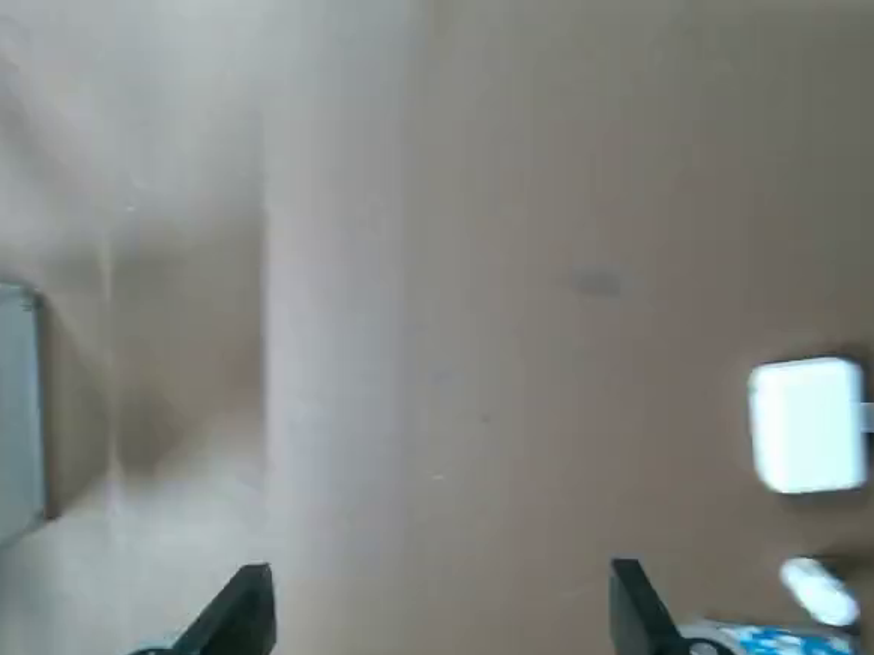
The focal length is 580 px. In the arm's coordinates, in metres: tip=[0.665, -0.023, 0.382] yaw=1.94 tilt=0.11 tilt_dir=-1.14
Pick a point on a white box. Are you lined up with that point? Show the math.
White box: pixel (808, 424)
Where the gripper would land: (516, 373)
Offset right in the picture ~ 0.238 m
Offset up in the picture ~ -0.036 m
Picture right, in the arm's axes = (cos(yaw), sin(yaw)) = (cos(1.94), sin(1.94)) = (-0.361, 0.933)
Picture up, in the arm's axes = (-sin(yaw), cos(yaw)) = (-0.933, -0.361)
Move = offset right * picture right + offset up * picture up = 0.238 * (-0.361, 0.933) + (-0.036) * (-0.933, -0.361) = (-0.052, 0.235) m
Target = tip + move = (0.665, -0.023) + (-0.052, 0.235) = (0.613, 0.212) m
Length of the move = sqrt((-0.052)**2 + 0.235**2) = 0.241 m
Lined up (within 0.02 m)? 0.241 >= 0.02, so no
